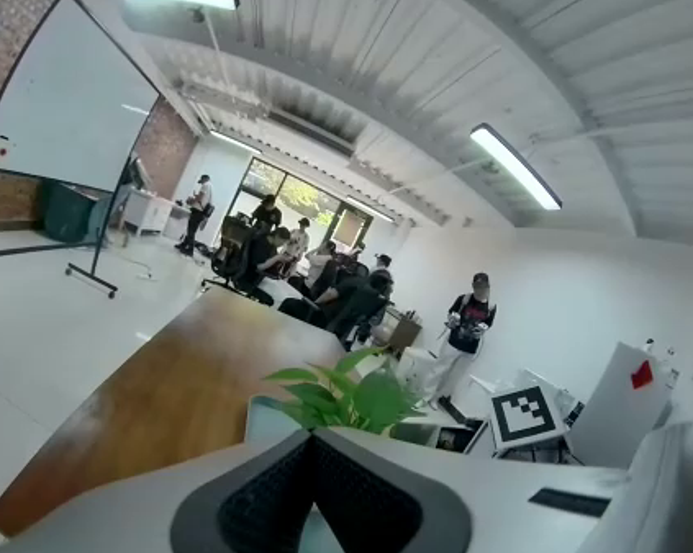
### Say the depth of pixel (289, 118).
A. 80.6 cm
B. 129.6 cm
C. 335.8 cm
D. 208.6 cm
C. 335.8 cm

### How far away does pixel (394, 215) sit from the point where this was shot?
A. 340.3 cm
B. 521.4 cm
B. 521.4 cm

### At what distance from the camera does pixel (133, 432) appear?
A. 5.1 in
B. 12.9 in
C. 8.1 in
C. 8.1 in

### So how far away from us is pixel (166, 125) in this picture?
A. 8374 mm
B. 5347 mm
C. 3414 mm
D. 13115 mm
C. 3414 mm

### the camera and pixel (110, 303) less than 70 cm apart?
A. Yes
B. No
B. No

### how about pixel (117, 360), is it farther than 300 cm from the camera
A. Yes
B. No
B. No

